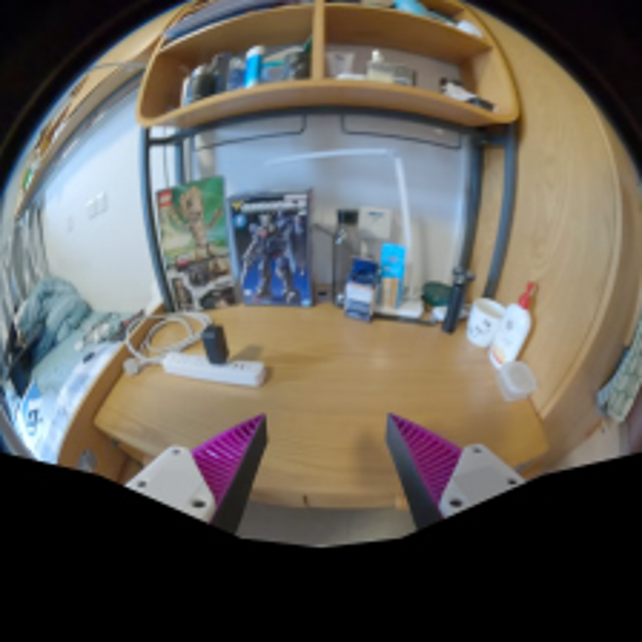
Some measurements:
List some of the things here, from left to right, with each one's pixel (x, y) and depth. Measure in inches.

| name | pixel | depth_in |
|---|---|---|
| white power strip | [181, 365] | 17.6 |
| robot model kit box | [190, 216] | 21.1 |
| black power adapter | [216, 345] | 16.5 |
| robot model kit box | [270, 230] | 21.5 |
| clear glass bottle | [348, 239] | 22.5 |
| white desk lamp | [408, 308] | 24.5 |
| black cylindrical bottle | [462, 276] | 18.9 |
| white mug | [482, 322] | 19.2 |
| white lotion bottle | [511, 333] | 15.8 |
| clear plastic cup | [514, 379] | 14.4 |

